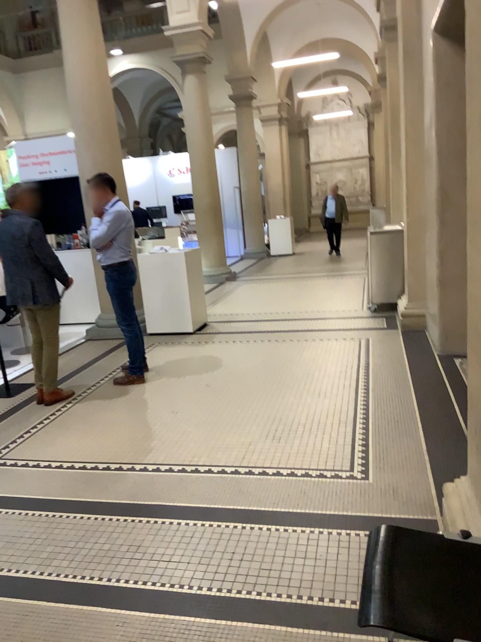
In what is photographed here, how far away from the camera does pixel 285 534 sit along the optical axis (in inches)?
94.9

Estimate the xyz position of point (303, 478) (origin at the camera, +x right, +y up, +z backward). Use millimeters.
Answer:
(332, -859, -2867)

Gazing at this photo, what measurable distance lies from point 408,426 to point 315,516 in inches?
45.7

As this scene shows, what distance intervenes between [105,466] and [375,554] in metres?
2.09

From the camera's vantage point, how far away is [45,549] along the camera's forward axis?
2.45 metres

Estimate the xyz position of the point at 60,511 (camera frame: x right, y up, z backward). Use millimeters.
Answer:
(-938, -994, -2756)

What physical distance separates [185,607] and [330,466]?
48.2 inches

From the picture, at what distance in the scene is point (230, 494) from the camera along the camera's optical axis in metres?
2.78

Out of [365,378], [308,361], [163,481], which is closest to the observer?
[163,481]

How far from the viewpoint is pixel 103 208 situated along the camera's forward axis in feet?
14.8

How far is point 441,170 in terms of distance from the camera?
4.70m

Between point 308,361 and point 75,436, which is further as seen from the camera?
point 308,361

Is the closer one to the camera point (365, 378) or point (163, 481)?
point (163, 481)

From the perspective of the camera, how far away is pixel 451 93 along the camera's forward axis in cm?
460

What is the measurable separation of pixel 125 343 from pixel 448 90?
11.7 feet

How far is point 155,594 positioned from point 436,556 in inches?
44.7

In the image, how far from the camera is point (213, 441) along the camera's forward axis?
11.3ft

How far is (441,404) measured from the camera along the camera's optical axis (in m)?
3.69

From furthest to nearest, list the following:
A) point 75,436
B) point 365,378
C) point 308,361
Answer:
point 308,361
point 365,378
point 75,436

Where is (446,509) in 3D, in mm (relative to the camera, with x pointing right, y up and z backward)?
(846, -785, -2205)

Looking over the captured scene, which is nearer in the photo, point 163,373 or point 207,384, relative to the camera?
point 207,384

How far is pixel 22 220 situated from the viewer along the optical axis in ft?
13.4

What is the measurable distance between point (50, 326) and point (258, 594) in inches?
114
